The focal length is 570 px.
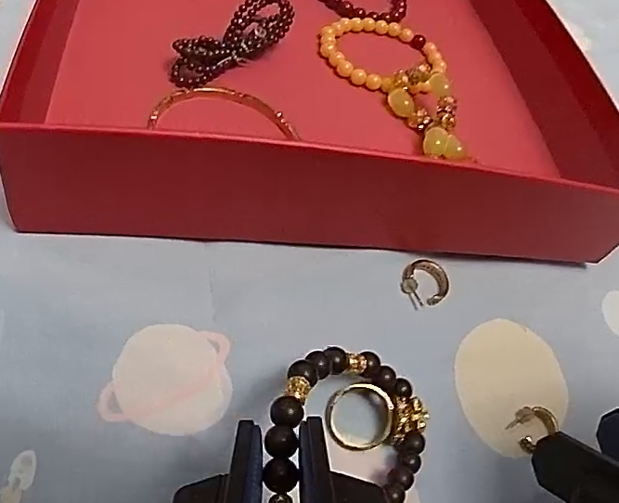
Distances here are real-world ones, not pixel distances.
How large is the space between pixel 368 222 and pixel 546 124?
0.480 feet

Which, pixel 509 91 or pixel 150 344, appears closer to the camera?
pixel 150 344

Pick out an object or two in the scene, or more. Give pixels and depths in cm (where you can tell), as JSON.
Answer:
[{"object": "gold hoop earring", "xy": [532, 423]}, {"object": "red box", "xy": [325, 219], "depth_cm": 18.8}, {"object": "dark bead bracelet", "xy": [393, 393]}]

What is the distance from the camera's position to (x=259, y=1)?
0.233m

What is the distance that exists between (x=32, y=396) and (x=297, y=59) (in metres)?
0.189

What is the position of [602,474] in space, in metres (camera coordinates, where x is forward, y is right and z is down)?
(0.138, 0.084, 0.061)

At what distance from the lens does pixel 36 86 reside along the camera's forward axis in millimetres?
180

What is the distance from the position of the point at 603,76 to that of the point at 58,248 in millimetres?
362

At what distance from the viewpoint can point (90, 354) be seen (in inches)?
6.33

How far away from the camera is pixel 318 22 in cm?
28.3

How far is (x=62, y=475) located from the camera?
14.0cm

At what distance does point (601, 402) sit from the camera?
0.676 feet

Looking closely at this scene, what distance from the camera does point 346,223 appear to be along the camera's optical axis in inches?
7.55

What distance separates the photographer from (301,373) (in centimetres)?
16.2

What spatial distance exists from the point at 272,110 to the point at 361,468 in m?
0.144

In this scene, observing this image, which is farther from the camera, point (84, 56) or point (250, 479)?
point (84, 56)

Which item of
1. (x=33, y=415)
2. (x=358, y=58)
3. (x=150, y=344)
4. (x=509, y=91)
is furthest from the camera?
(x=509, y=91)

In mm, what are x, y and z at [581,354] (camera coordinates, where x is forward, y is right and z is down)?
(216, 114, 41)
